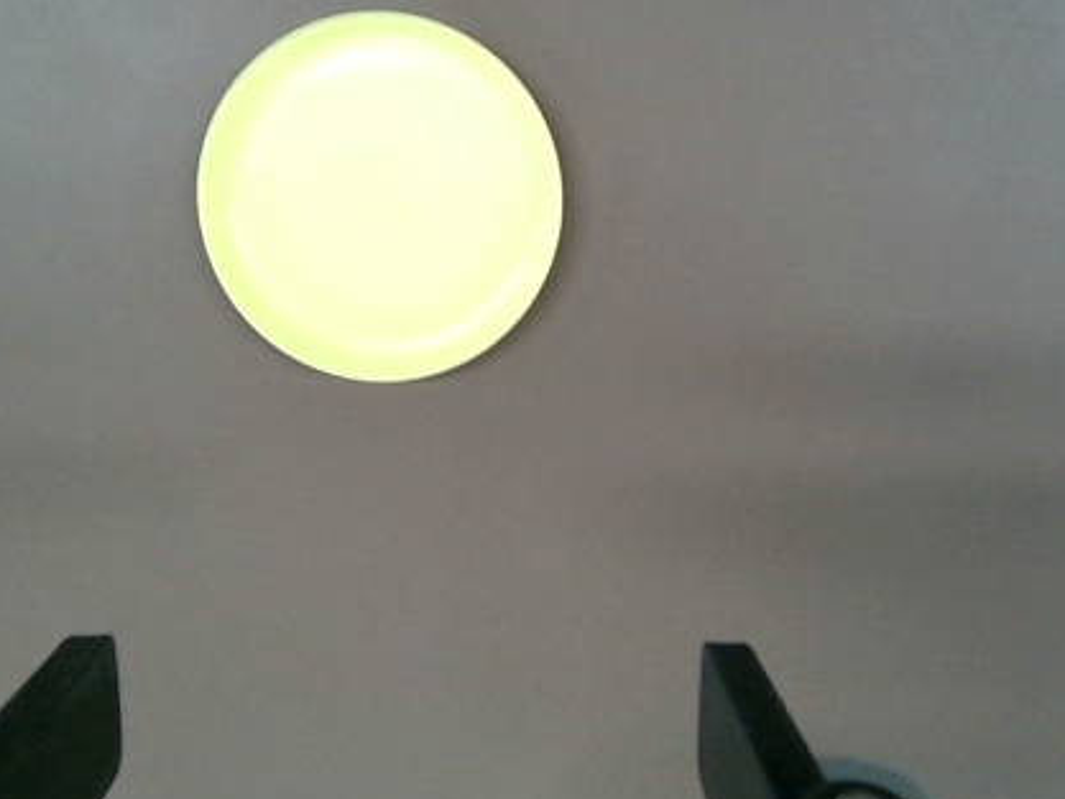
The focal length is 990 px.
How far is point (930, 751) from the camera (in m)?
0.529
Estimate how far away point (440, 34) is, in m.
0.487
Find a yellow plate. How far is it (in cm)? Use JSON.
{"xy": [381, 202], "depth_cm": 50.7}
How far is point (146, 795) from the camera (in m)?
0.564
